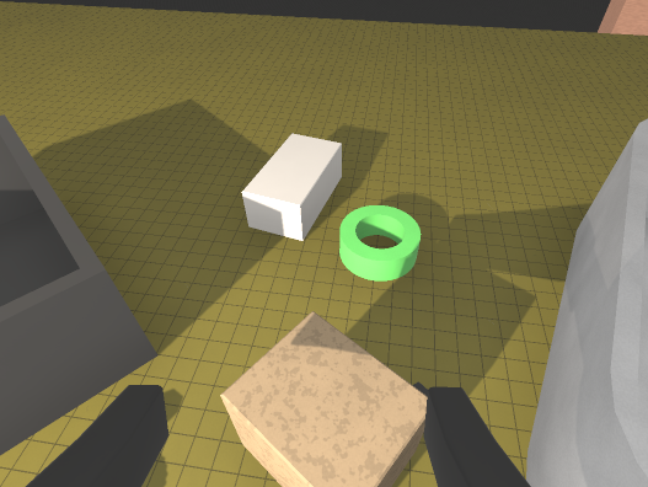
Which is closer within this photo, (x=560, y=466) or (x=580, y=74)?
(x=560, y=466)

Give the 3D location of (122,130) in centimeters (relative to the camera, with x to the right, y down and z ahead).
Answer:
(-19.1, -10.7, 39.1)

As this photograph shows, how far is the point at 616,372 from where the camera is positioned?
12.6 cm

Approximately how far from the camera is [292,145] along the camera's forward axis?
1.012 ft

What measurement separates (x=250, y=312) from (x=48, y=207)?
11.5cm

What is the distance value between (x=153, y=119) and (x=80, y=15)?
393 millimetres

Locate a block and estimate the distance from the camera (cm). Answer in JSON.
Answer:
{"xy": [293, 186], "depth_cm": 27.3}

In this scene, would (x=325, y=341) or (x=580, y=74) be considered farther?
(x=580, y=74)

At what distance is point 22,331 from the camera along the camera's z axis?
0.163 meters

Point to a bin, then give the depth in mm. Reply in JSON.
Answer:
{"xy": [33, 333], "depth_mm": 166}

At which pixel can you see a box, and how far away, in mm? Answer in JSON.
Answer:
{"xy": [327, 423], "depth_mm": 142}

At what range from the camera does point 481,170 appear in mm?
338

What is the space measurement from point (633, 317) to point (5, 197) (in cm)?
36.7

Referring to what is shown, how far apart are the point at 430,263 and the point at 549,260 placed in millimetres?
80

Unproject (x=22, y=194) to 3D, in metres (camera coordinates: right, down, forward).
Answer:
(-0.213, -0.035, 0.294)

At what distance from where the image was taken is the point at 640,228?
0.564ft

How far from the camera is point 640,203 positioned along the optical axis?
7.23 inches

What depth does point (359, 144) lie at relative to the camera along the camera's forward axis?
0.369 m

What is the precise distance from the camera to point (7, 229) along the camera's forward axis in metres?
0.292
